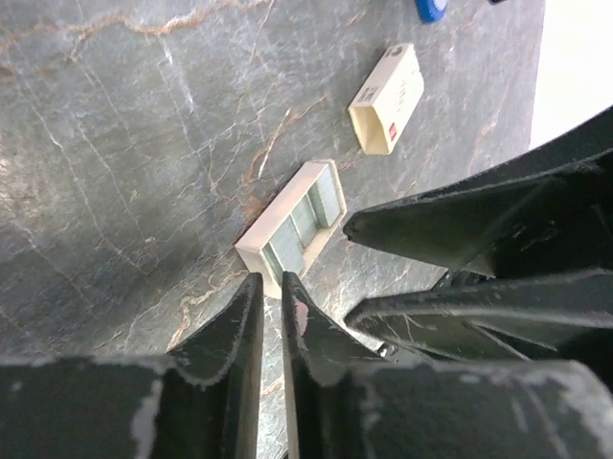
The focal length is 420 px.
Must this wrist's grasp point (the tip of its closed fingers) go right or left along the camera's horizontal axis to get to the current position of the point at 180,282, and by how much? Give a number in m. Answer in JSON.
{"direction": "left", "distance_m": 0.030}

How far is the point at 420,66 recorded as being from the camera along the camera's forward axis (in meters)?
0.277

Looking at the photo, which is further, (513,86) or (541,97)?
(541,97)

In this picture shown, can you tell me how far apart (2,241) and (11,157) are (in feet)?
0.066

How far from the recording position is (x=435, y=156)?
0.326 metres

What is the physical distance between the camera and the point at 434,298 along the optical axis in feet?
0.426

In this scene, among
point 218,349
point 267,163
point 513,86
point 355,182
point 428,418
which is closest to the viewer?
point 428,418

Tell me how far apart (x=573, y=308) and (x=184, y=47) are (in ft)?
0.444

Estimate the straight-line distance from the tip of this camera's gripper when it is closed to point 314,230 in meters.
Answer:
0.047

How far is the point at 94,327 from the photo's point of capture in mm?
116

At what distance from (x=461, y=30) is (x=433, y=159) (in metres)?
0.105

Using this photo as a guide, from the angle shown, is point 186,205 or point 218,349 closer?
point 218,349

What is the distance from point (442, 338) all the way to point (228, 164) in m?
0.095

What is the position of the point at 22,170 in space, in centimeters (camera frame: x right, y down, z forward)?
(-6.8, -1.4, 9.4)

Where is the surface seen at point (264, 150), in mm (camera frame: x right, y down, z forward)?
(-17, -32, 165)

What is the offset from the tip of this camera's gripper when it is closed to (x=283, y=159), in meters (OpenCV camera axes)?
(0.003, -0.049, 0.026)

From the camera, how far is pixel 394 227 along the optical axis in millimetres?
161

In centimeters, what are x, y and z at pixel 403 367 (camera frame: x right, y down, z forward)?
(0.8, 1.1, 3.5)

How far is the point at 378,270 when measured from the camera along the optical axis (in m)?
0.272

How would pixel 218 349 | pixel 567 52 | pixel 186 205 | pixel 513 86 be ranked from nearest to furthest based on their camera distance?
pixel 218 349 → pixel 186 205 → pixel 513 86 → pixel 567 52

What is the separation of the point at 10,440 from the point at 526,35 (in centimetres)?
62.7

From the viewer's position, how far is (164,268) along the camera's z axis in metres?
0.133

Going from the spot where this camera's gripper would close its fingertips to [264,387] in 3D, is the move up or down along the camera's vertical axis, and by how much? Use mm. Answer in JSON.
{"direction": "down", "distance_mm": 54}

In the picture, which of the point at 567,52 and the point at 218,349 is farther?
the point at 567,52

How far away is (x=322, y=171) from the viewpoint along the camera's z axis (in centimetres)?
17.5

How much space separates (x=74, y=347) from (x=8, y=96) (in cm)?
6.8

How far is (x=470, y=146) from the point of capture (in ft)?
1.318
